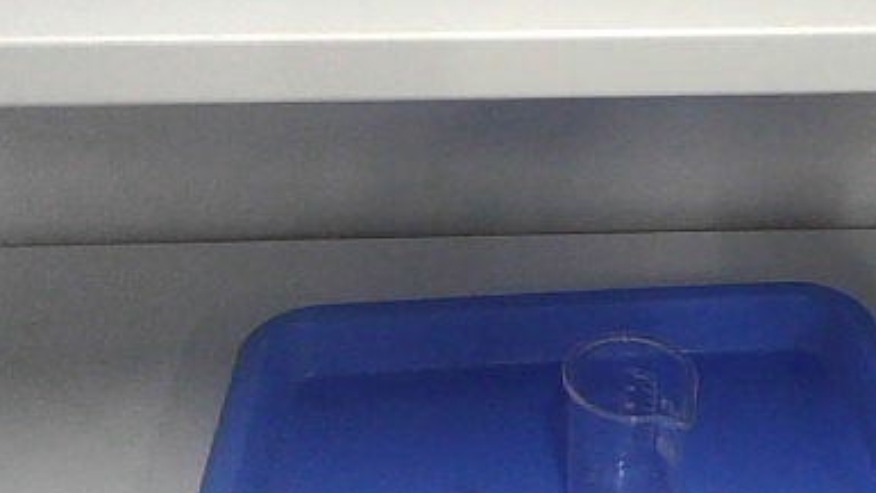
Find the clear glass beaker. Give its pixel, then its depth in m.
(622, 464), 0.526 m
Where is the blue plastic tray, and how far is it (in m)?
(382, 491), 0.522 m
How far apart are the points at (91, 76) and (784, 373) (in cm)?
41.6
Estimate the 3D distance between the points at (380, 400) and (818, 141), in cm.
32.4
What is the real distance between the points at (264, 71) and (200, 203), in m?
0.463
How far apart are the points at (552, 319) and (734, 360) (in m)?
0.102
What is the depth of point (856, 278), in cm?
68.6
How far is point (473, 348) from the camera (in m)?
0.600
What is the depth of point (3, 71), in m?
0.290
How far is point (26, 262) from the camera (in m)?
0.700
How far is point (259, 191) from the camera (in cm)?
71.8
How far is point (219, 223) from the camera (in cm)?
72.8
